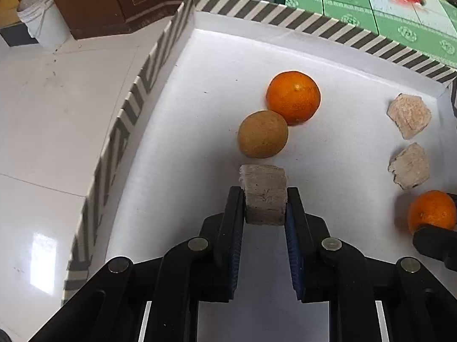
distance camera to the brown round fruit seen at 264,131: 137 mm
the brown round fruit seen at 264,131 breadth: 27 mm
